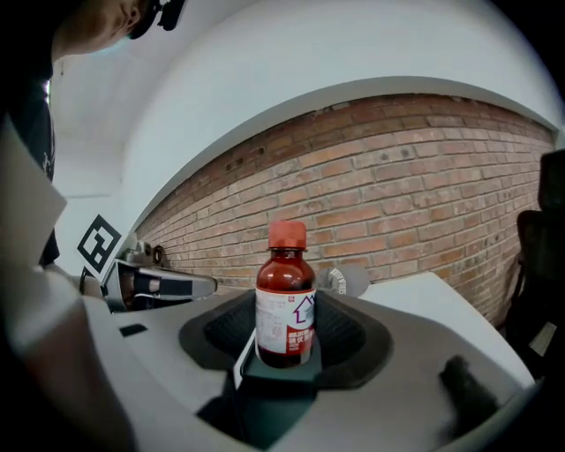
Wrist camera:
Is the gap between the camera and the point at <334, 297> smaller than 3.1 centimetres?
No
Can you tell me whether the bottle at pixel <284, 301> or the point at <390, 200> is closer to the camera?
The bottle at pixel <284, 301>
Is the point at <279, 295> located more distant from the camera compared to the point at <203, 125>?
No
